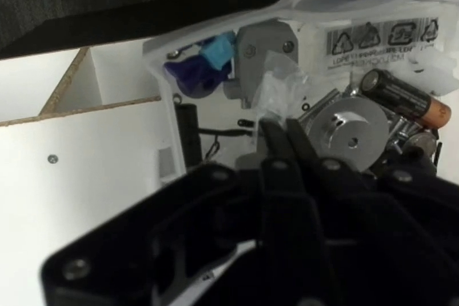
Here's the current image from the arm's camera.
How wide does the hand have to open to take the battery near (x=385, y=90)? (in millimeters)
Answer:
15 mm
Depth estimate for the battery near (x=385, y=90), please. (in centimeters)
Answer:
20.9 cm
